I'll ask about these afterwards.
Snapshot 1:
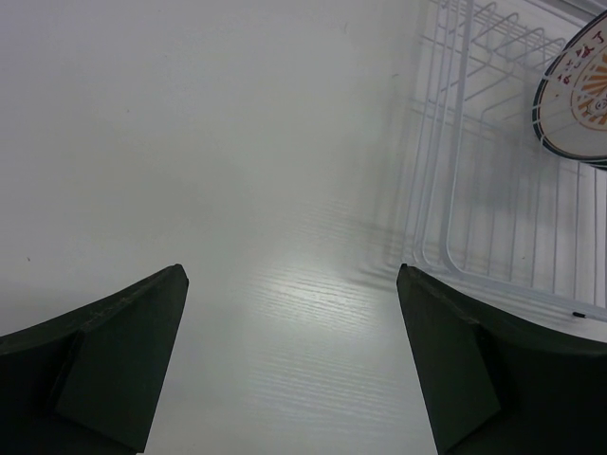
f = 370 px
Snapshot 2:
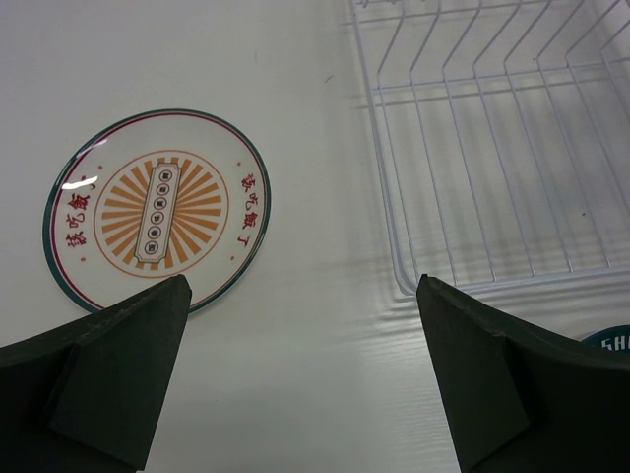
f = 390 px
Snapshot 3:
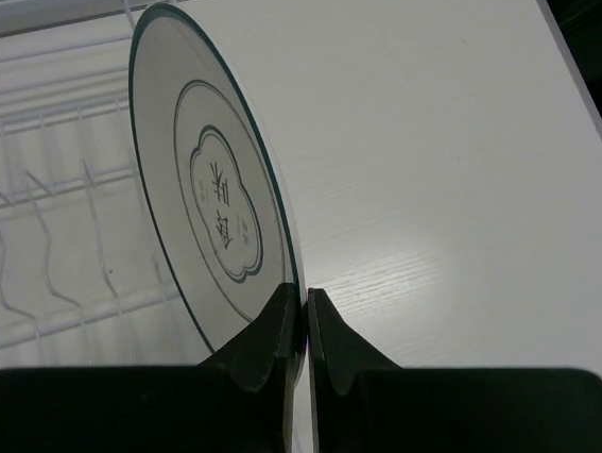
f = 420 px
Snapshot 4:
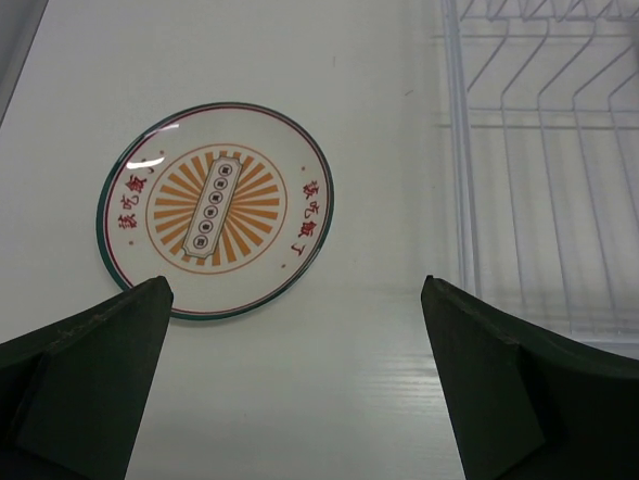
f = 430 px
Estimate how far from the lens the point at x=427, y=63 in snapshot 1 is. 18.3 inches
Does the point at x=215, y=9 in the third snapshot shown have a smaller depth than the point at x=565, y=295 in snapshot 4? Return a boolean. false
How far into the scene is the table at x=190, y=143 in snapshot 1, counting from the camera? 14.2 inches
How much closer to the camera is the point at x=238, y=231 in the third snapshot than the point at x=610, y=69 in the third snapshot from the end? 8.1 inches
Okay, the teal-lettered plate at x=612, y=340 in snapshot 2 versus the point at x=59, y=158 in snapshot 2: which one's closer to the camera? the teal-lettered plate at x=612, y=340 in snapshot 2
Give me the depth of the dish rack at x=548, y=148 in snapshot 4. 14.8 inches
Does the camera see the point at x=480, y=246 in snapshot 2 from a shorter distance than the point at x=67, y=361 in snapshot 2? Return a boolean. false
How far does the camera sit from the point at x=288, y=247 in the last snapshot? 13.7 inches
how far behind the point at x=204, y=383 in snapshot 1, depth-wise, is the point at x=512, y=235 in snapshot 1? 4.9 inches
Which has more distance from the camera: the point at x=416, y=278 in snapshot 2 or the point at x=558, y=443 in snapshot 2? the point at x=416, y=278 in snapshot 2
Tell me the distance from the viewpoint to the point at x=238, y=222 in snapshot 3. 6.9 inches
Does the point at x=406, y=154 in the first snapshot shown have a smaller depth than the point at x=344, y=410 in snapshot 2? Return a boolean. false
